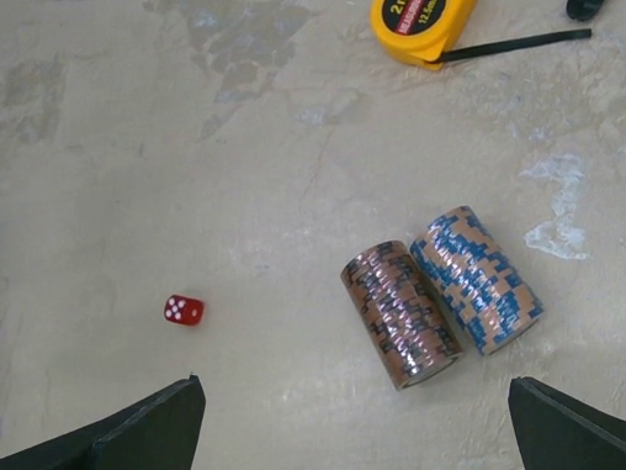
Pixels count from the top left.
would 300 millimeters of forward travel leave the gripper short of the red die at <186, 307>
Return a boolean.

False

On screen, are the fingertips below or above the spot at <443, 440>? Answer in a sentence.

In the shot, the fingertips are above the spot at <443, 440>.

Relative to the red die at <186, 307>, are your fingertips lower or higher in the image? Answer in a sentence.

The fingertips are lower in the image.

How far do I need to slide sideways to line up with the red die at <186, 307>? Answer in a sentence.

My estimate is 108 millimeters to the left.

